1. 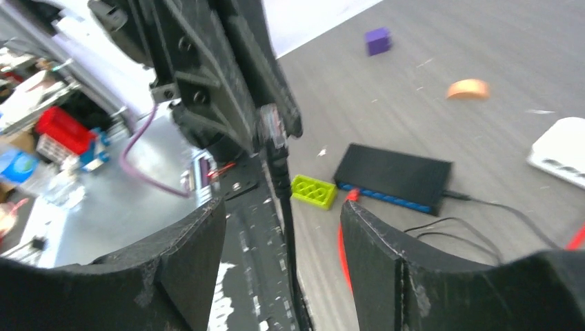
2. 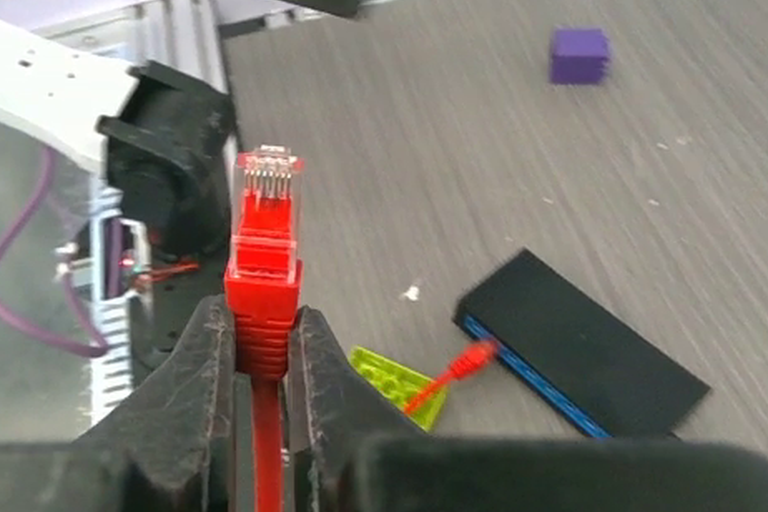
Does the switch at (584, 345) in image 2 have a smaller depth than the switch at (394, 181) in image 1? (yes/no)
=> no
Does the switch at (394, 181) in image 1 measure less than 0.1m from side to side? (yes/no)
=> yes
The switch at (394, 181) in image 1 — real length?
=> approx. 0.14m
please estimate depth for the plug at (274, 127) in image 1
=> approx. 0.13m
